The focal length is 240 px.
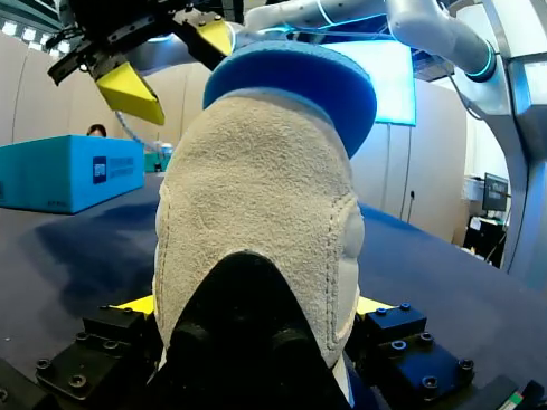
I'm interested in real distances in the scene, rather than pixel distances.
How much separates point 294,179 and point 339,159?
0.019 meters

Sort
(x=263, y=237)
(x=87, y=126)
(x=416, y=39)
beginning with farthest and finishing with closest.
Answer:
(x=87, y=126) → (x=416, y=39) → (x=263, y=237)

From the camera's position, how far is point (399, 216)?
7.332 ft

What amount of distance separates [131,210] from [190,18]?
358mm

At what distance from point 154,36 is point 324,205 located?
7.17 inches

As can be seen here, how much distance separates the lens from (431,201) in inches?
85.63

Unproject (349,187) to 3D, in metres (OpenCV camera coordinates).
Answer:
(0.024, -0.006, 0.073)

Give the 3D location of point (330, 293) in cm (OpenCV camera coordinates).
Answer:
(1.6, 2.5, 6.3)

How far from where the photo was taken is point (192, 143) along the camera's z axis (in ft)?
0.229

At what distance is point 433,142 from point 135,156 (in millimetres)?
2635

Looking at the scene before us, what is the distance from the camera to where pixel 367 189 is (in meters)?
2.142

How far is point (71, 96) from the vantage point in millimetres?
1536

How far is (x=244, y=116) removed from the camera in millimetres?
68

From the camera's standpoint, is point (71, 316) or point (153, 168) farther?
point (153, 168)

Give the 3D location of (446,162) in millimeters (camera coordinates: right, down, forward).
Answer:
(1931, -462, 2076)

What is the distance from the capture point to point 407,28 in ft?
0.951

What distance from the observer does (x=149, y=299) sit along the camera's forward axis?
0.084m

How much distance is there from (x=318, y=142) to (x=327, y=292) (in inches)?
1.76

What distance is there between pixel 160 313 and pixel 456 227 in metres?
3.107

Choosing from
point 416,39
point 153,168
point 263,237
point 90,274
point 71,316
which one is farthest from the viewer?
point 153,168

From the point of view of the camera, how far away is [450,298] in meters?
0.162

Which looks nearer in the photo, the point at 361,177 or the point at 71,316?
the point at 71,316
